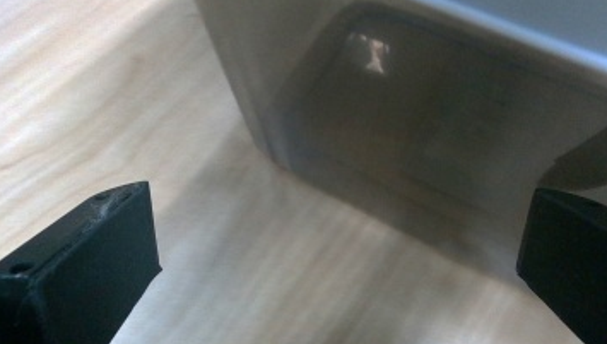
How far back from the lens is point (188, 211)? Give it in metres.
0.162 m
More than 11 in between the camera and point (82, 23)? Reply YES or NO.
NO
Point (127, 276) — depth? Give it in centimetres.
7.6 cm
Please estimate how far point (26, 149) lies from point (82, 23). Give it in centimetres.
8.4 cm
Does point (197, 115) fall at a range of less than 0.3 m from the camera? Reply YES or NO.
YES
